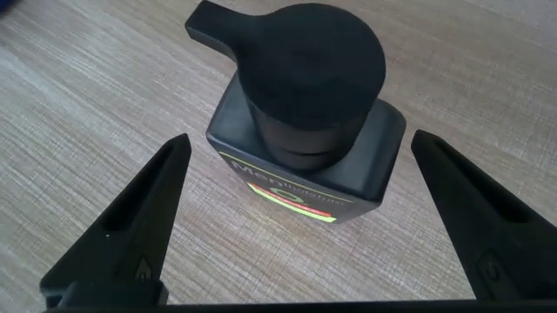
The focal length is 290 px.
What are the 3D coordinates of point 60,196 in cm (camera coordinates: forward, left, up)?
(20.2, 15.3, -2.8)

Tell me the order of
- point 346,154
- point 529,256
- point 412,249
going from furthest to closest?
point 412,249 > point 346,154 > point 529,256

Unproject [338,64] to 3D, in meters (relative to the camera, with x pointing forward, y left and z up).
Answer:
(0.068, -0.015, 0.022)

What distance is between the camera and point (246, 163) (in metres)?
0.103

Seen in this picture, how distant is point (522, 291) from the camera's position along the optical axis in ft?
0.219

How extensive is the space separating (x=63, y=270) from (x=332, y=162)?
0.074 metres

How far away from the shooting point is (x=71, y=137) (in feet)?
0.707

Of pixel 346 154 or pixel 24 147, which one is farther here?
pixel 24 147

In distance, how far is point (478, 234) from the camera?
0.081 meters

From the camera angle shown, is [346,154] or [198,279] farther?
[198,279]

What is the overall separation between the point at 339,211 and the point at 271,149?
5.5cm

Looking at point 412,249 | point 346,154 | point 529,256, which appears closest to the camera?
point 529,256

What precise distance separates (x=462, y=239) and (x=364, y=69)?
0.064m

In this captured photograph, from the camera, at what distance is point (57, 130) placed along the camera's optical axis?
0.714 feet

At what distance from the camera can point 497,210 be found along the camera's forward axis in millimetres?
79

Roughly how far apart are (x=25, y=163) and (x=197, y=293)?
162mm

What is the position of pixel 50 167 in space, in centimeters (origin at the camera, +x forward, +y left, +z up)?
(20.9, 16.6, -0.8)

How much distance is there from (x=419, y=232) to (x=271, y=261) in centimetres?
9.7

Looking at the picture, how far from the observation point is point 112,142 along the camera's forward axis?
0.213 meters

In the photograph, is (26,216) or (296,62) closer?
(296,62)

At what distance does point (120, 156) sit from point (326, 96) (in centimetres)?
19.1

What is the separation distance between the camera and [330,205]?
0.117m

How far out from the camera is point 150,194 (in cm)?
8.5
